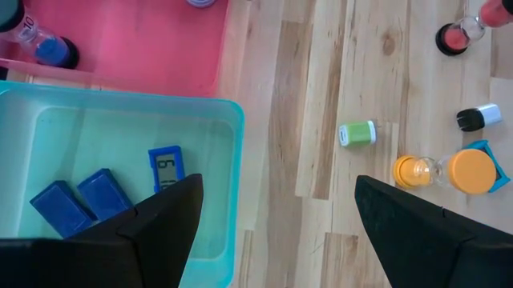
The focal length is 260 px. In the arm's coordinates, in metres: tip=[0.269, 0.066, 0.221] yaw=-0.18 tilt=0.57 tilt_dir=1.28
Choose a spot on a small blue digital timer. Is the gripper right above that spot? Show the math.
Small blue digital timer: at (167, 169)
Where the gripper would land: (255, 200)
Offset right in the image: about -0.103 m
Offset up in the image: about 0.035 m
Image right, in the arm's axes = (cos(yaw), sin(yaw)) = (cos(-0.18), sin(-0.18)) = (0.984, -0.179)
Image up, in the arm's axes = (-sin(yaw), cos(yaw)) = (0.179, 0.984)
Move = offset right * image right + offset up * image up = -0.103 * (0.984, -0.179) + 0.035 * (0.179, 0.984) = (-0.095, 0.053) m
Goal = tip + move = (0.269, 0.066) + (-0.095, 0.053) = (0.174, 0.119) m
Length of the move = sqrt((-0.095)^2 + 0.053^2) = 0.109 m
Lined up (within 0.02 m)? 0.109 >= 0.02, so no
